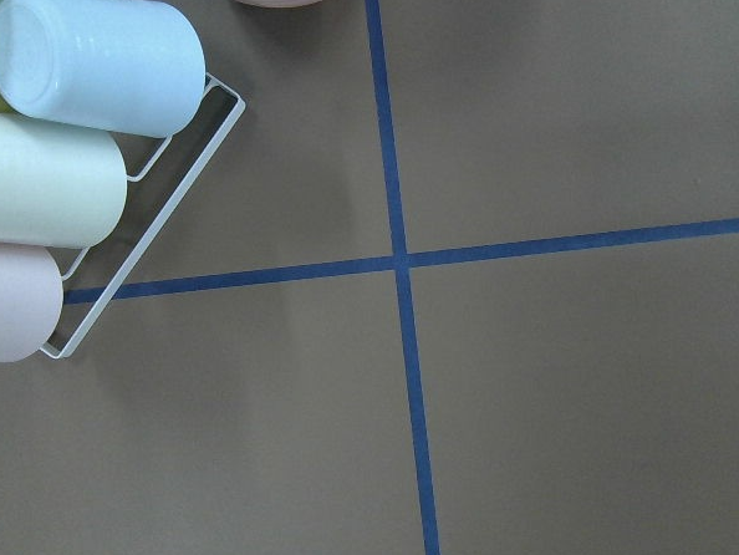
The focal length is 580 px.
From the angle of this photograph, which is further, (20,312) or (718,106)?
(718,106)

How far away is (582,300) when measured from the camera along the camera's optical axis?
404 mm

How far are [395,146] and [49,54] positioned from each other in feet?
0.738

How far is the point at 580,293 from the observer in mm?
404

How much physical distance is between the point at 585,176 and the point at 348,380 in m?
0.219

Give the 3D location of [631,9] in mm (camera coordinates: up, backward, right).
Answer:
(188, -405, 183)

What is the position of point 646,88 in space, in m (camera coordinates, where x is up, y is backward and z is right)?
(0.131, -0.403, 0.192)

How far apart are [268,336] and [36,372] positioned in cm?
17.6

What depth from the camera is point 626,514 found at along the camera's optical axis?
0.402 meters

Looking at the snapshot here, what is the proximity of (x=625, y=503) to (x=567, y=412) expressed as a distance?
0.243ft

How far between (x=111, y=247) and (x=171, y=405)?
0.409ft

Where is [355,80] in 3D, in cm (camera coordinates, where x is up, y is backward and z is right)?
(14.3, -41.9, -1.0)

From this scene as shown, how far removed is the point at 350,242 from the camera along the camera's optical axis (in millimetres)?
415

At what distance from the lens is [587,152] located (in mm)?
404

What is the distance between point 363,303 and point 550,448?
0.540 ft

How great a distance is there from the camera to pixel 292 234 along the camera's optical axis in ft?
1.371

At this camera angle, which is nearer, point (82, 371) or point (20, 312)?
point (20, 312)

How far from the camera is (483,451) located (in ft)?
1.337

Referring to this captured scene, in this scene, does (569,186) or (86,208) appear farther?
(569,186)

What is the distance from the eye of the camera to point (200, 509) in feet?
1.375

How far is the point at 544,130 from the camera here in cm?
40.6
